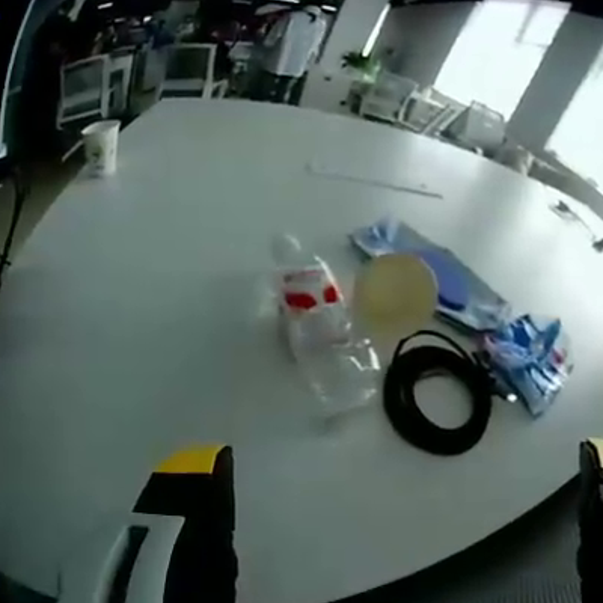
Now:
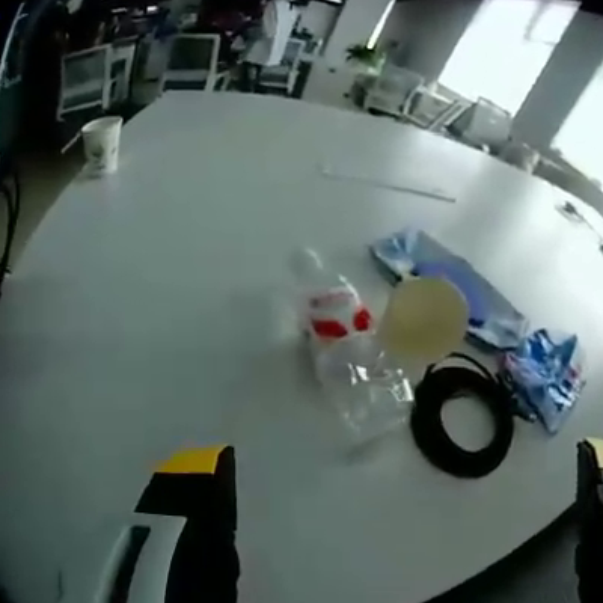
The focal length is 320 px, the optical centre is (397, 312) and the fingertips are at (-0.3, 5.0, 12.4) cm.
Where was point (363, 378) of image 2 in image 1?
[334, 351]
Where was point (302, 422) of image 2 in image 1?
[275, 395]
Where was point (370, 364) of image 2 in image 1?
[342, 338]
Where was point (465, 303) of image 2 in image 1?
[434, 279]
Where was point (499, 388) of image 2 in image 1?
[477, 367]
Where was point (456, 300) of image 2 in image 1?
[425, 276]
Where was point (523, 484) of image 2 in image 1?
[504, 465]
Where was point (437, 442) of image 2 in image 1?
[411, 418]
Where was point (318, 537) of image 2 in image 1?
[287, 507]
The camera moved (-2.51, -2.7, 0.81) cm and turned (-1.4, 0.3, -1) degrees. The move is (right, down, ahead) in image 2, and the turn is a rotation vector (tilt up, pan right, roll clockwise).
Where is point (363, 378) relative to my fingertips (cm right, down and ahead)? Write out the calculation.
Same point in image 1: (334, 351)
Lens distortion: small
Corrected for the turn = (334, 351) rotated by (1.4, -0.3, 1) degrees = (332, 342)
Parallax in y = 342 - 378 = -36 px
Pixels from centre = 342 - 312 = 30 px
Depth = (focal length · move down - pixels from centre · move ahead) / parallax = (320 · (-2.7) - 30 · 0.81) / (-36) = (-864 - 24.3) / (-36) = -888.3 / (-36) = 24.7 cm
Right of the camera = (x - centre x) · depth / focal length = (363 - 397) · 24.7 / 320 = -2.6 cm
Down from the camera = (y - centre y) · depth / focal length = (378 - 312) · 24.7 / 320 = 5.1 cm
From the fingertips = (right, down, depth) - fingertips = (-2.6, 5.1, 24.7) - (-0.3, 5.0, 12.4) = (-2.3, 0.1, 12.3) cm
Between the fingers? no
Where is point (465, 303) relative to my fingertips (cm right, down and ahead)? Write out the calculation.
Same point in image 1: (434, 279)
Lens distortion: small
Corrected for the turn = (434, 279) rotated by (1.4, -0.3, 1) degrees = (433, 272)
Parallax in x = 433 - 465 = -32 px
Pixels from centre = 433 - 397 = 36 px
Depth = (focal length · move right - pixels from centre · move ahead) / parallax = (320 · (-2.51) - 36 · 0.81) / (-32) = (-803.2 - 29.16) / (-32) = -832.36 / (-32) = 26.0 cm
Right of the camera = (x - centre x) · depth / focal length = (465 - 397) · 26.0 / 320 = 5.5 cm
Down from the camera = (y - centre y) · depth / focal length = (303 - 312) · 26.0 / 320 = -0.7 cm
From the fingertips = (right, down, depth) - fingertips = (5.5, -0.7, 26.0) - (-0.3, 5.0, 12.4) = (5.8, -5.7, 13.6) cm
Between the fingers? no
